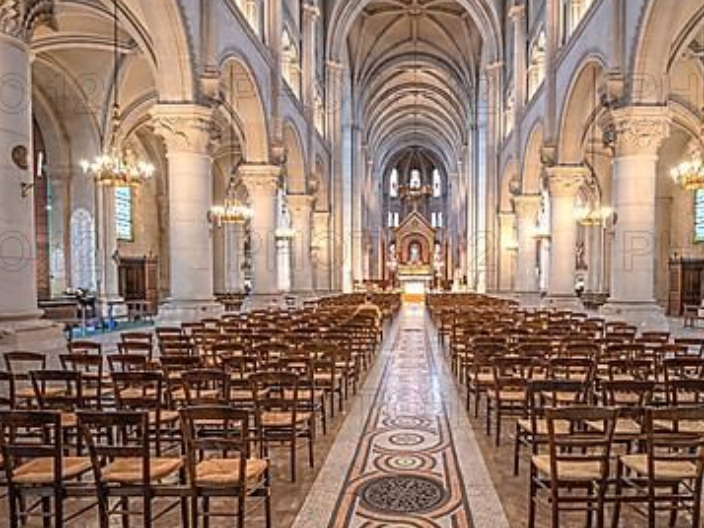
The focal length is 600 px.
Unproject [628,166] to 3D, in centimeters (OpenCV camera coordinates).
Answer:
(574, -202, 1214)

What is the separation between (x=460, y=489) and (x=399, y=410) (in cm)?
301

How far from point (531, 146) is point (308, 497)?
68.7 feet

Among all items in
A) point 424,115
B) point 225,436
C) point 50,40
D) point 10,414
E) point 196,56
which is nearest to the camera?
point 10,414

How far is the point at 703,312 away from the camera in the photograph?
20074mm

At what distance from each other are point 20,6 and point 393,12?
110 feet

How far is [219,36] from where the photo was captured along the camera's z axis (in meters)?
14.9

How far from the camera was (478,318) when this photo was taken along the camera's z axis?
1207 centimetres

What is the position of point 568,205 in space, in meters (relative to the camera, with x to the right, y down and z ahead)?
(6.91, -1.84, 18.71)

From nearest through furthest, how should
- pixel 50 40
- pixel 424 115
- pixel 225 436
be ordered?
pixel 225 436
pixel 50 40
pixel 424 115

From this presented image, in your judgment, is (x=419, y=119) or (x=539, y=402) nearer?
(x=539, y=402)

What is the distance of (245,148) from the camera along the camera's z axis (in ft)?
65.9

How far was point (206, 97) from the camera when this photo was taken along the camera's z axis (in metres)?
13.3

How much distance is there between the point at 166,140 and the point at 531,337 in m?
8.76

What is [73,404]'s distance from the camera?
5231mm

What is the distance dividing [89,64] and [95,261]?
6.63 metres

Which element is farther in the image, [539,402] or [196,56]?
[196,56]

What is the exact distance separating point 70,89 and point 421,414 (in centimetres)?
1927

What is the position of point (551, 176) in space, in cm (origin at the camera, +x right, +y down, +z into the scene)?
(628, -274, 1861)

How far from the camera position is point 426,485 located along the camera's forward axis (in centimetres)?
487

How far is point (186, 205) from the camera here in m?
13.2

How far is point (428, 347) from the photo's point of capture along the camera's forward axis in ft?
48.5

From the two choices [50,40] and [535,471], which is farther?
[50,40]
